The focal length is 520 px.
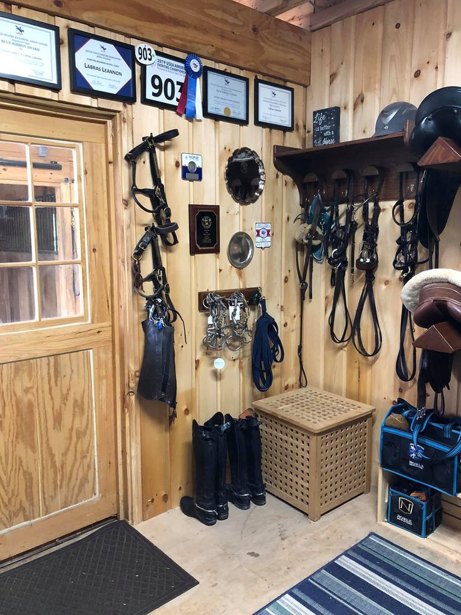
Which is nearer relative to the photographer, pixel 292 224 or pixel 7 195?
pixel 7 195

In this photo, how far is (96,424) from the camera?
97.5 inches

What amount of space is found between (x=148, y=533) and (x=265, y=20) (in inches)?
106

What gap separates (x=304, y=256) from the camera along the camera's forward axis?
3.14 m

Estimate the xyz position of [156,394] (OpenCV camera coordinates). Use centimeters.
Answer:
(-34, 40, 239)

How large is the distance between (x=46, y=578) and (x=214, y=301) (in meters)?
1.45

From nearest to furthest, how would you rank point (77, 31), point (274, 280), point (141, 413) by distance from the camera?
point (77, 31)
point (141, 413)
point (274, 280)

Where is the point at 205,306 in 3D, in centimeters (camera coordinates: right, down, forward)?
(-13, 0, 269)

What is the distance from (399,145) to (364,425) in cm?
145

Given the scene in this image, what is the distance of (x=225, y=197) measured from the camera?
8.93 feet

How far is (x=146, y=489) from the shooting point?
2572 millimetres

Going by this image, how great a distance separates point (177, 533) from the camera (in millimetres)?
2482

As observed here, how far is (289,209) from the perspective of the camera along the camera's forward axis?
306cm

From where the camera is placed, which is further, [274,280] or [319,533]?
[274,280]

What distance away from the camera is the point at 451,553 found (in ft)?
7.53

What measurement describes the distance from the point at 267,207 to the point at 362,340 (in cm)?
92

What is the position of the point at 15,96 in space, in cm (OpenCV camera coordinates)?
(-84, -82, 203)

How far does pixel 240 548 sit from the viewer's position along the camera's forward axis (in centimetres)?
236

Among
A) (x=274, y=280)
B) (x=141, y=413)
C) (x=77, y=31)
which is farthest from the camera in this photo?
(x=274, y=280)

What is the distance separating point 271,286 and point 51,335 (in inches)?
50.9

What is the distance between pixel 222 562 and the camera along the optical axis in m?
2.26

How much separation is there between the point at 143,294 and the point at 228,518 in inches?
47.5

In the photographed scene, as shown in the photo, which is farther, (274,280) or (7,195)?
(274,280)
